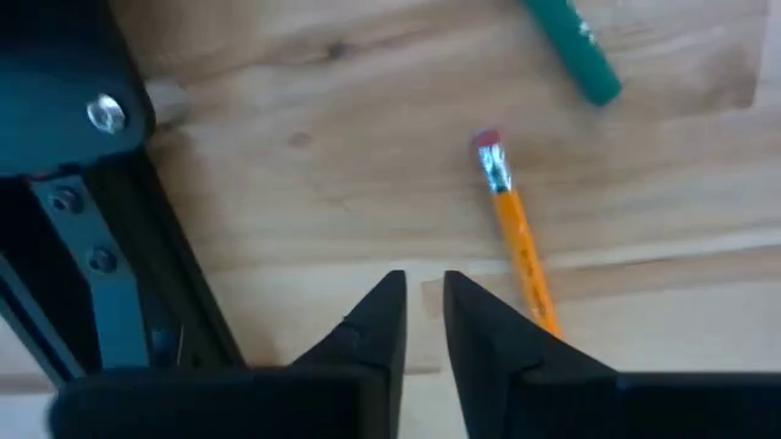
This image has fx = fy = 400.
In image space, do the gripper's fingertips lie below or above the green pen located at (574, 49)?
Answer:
below
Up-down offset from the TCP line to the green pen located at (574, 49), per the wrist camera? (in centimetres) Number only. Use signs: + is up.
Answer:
6.3
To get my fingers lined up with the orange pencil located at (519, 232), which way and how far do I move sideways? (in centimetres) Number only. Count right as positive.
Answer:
2.9
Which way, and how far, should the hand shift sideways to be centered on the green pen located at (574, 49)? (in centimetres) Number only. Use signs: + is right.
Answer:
3.5
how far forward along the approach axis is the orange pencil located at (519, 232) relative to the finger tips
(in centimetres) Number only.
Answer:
1.7
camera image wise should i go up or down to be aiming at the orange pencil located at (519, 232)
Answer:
up
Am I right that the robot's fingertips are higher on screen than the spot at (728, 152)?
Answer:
no
